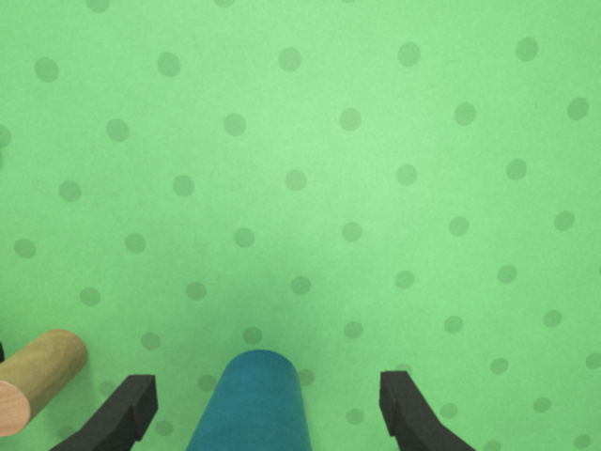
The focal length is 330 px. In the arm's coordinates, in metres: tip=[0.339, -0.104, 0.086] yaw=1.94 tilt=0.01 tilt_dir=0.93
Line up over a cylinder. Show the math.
Cylinder: pixel (38, 377)
Where the gripper would land: (278, 295)
Gap right in the picture ≈ -0.117 m
Gap up in the picture ≈ -0.026 m
Picture right, in the arm's axes = (cos(yaw), sin(yaw)) = (cos(1.94), sin(1.94)) = (-0.361, 0.933)
Picture up, in the arm's axes = (-sin(yaw), cos(yaw)) = (-0.933, -0.361)
Move = gap right · picture right + gap up · picture up = -0.117 · (-0.361, 0.933) + (-0.026) · (-0.933, -0.361) = (0.066, -0.100) m
New position = tip + move = (0.339, -0.104) + (0.066, -0.100) = (0.405, -0.204) m
Distance to move = √(0.066² + (-0.100)²) = 0.120 m
Lined up before the move (within 0.02 m)? 0.120 ≥ 0.02, so no
